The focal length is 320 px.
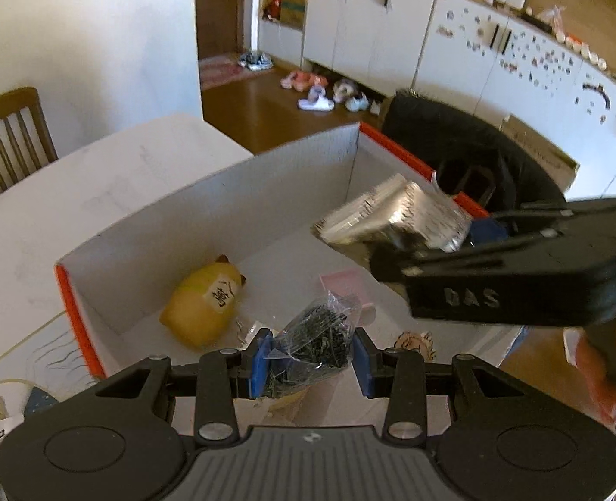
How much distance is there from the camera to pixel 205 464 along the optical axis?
48 millimetres

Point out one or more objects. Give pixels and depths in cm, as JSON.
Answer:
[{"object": "pink card", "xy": [344, 284], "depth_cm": 29.9}, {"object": "red cardboard box", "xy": [211, 195], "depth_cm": 22.7}]

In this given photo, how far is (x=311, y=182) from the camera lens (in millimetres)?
297

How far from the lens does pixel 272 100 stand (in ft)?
6.733

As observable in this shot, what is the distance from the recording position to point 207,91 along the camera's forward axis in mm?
2097

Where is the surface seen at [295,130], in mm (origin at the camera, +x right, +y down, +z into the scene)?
(-76, -708, 1819)

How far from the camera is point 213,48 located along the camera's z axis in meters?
2.440

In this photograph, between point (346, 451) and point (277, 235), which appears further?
point (277, 235)

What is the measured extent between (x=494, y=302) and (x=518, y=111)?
167.3 cm

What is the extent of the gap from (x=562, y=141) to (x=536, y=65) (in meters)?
0.388

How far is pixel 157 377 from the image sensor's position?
8.0 cm

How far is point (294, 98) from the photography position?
2.102 meters

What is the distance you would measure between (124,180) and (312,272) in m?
0.277

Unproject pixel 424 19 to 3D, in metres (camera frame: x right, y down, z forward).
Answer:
(0.631, -1.272, 1.348)

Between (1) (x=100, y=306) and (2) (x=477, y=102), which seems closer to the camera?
(1) (x=100, y=306)

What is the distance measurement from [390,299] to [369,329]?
3.9 cm

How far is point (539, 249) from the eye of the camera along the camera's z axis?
95 mm

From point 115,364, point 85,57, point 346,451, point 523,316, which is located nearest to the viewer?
point 346,451
